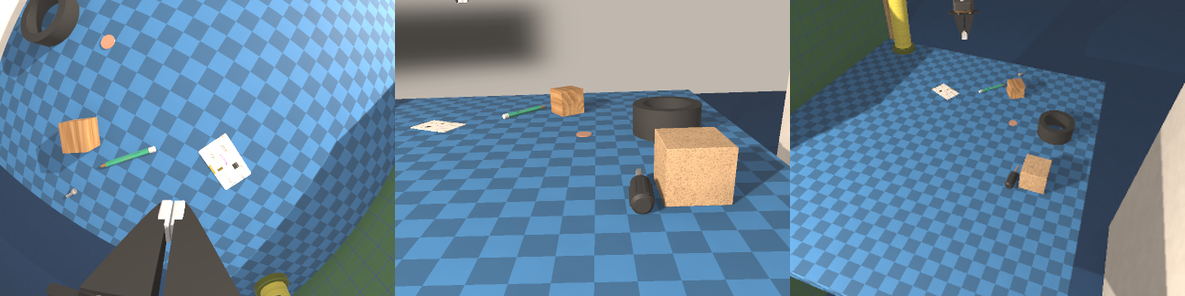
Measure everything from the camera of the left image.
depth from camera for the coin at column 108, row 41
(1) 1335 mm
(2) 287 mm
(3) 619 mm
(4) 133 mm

2

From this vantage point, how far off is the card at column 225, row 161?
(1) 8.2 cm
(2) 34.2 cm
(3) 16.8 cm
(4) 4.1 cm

2

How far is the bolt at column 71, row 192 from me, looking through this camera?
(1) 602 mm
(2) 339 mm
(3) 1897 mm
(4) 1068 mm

2

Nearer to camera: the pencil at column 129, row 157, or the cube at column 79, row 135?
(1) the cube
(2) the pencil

1

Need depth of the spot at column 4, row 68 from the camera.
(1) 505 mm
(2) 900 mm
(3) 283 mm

3

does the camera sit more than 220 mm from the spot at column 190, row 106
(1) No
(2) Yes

2

